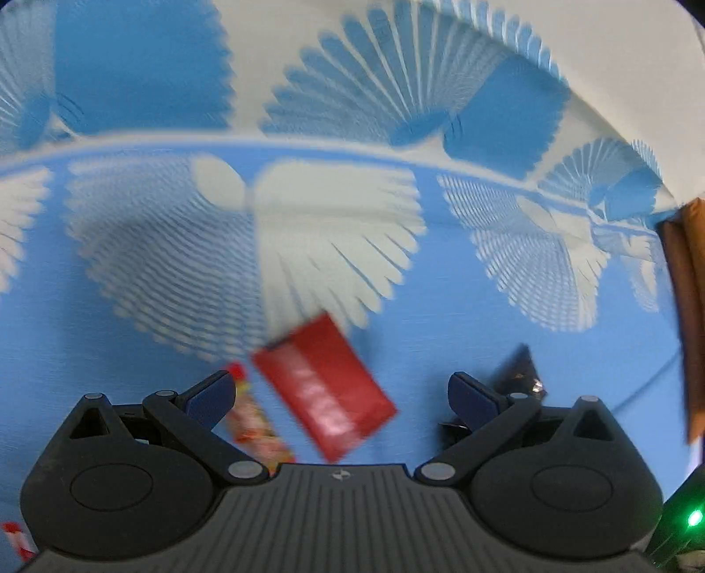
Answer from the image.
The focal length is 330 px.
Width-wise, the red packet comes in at 2 inches.
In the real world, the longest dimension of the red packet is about 3 inches.
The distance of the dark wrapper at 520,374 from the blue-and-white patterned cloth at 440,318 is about 3 inches.
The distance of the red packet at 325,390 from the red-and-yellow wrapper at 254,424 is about 2 inches.
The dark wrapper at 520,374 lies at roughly 9 inches from the camera.
